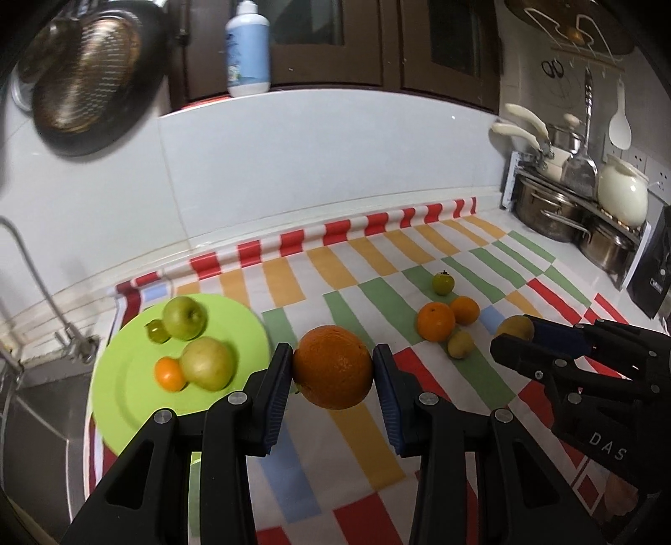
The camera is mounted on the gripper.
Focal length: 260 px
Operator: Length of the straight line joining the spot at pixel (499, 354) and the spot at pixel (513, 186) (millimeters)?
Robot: about 607 millimeters
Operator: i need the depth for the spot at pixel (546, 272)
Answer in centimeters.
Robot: about 34.0 centimeters
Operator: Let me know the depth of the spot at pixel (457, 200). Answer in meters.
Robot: about 0.486 meters
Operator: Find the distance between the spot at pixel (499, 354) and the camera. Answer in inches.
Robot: about 4.9 inches
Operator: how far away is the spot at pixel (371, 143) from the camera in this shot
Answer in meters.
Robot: about 0.365 meters
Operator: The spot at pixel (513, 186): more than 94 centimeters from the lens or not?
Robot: no
